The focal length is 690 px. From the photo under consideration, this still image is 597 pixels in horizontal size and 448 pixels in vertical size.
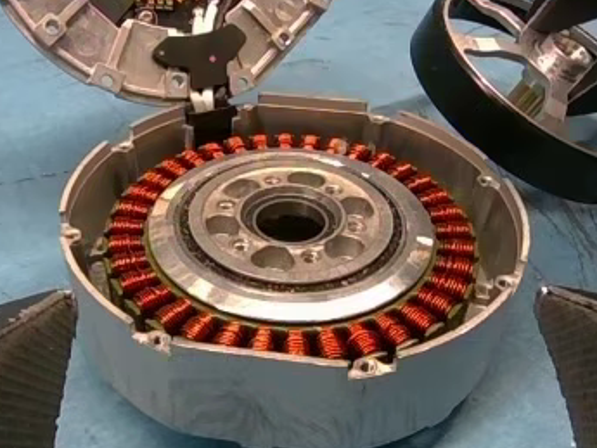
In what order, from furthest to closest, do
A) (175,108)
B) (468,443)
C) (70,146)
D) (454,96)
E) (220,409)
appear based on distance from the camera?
1. (70,146)
2. (454,96)
3. (175,108)
4. (468,443)
5. (220,409)

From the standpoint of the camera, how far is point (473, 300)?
0.146m

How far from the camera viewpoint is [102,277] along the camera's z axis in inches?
5.77

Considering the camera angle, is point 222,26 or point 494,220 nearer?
point 494,220

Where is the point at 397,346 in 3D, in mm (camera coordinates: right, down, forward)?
(18, 23, 126)

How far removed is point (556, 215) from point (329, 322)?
107 millimetres

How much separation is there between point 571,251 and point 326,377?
4.33 inches

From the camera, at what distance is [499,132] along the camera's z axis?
197 millimetres

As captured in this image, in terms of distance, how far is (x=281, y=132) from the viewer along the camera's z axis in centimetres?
18.5

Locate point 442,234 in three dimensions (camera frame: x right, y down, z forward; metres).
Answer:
(0.032, 0.003, 0.153)

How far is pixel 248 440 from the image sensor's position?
0.413ft

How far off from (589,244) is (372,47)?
135mm

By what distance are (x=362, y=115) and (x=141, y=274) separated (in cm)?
7.4

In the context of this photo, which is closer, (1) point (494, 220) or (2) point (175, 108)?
(1) point (494, 220)

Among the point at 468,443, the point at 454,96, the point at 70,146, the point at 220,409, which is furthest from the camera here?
the point at 70,146

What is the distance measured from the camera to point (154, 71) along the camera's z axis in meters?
0.176

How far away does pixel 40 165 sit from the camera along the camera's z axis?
0.702ft

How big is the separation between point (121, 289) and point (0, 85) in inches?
6.13

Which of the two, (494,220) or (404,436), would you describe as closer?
(404,436)

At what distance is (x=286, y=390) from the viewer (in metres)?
0.116

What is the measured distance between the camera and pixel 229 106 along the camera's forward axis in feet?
0.593

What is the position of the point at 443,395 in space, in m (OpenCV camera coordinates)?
(0.027, 0.032, 0.128)

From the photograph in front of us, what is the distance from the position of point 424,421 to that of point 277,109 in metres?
0.091
